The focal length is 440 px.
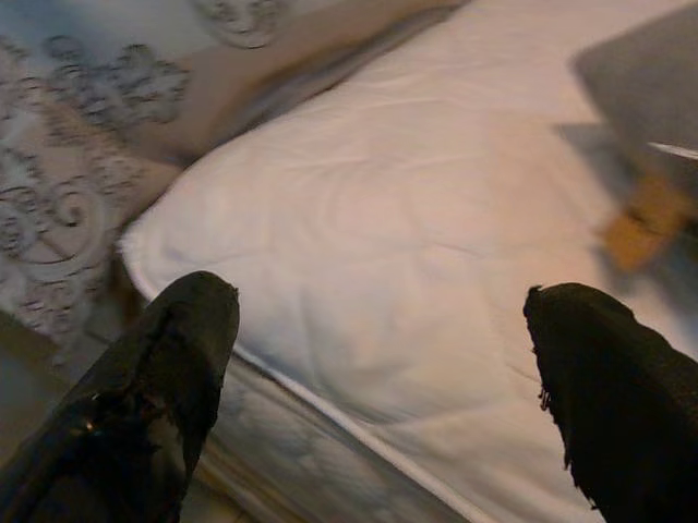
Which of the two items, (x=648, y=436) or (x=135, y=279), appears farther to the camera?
(x=135, y=279)

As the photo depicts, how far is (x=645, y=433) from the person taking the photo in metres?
0.065

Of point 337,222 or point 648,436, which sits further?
point 337,222

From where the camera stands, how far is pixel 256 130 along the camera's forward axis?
1.452ft

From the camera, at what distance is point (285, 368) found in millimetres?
277

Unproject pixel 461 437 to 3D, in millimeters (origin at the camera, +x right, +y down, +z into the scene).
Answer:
(62, 98, 239)

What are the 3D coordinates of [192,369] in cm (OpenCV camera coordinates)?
(-2.6, 1.9, 7.5)

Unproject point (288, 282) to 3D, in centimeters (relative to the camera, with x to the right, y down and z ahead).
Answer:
(-3.9, 1.7, 29.1)

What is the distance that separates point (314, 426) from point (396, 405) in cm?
5.7

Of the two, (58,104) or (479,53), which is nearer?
(58,104)

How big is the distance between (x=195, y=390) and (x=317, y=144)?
348 millimetres

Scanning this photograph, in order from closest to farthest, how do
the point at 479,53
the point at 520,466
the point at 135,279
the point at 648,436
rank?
the point at 648,436 < the point at 520,466 < the point at 135,279 < the point at 479,53

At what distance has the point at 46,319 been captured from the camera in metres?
0.327

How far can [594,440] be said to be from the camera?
7.5 centimetres

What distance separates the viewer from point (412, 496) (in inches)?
10.15

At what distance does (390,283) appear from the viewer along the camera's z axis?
27.4 cm

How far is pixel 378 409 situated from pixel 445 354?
50 millimetres

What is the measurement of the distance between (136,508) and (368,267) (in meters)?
0.228

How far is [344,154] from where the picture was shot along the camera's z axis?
0.378 m

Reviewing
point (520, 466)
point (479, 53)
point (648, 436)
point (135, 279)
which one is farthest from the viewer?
point (479, 53)

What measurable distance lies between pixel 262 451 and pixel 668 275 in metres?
0.286

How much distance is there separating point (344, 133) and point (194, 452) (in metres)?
0.366

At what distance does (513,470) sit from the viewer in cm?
23.2
